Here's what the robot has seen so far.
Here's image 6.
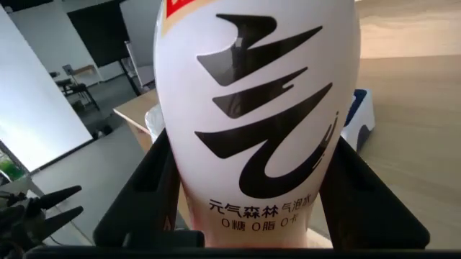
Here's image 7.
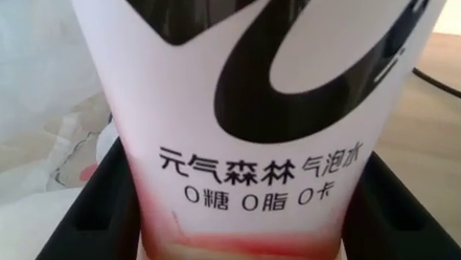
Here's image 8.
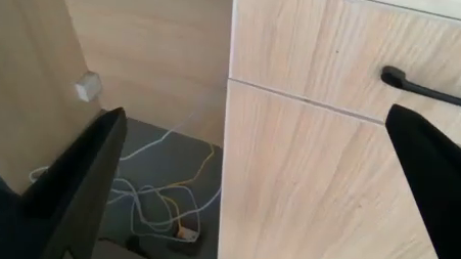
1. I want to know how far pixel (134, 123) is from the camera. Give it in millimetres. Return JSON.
{"estimate_mm": 1461}
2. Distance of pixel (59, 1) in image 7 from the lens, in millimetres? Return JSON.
{"estimate_mm": 217}
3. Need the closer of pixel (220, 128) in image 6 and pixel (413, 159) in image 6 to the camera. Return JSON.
{"estimate": "pixel (220, 128) in image 6"}
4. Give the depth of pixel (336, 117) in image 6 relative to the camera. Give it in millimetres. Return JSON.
{"estimate_mm": 74}
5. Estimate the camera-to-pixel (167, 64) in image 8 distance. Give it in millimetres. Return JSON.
{"estimate_mm": 1171}
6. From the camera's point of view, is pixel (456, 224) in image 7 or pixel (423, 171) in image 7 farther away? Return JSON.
{"estimate": "pixel (423, 171) in image 7"}
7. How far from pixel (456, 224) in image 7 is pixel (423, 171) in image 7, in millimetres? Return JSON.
{"estimate_mm": 43}
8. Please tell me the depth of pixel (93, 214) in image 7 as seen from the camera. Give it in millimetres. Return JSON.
{"estimate_mm": 83}
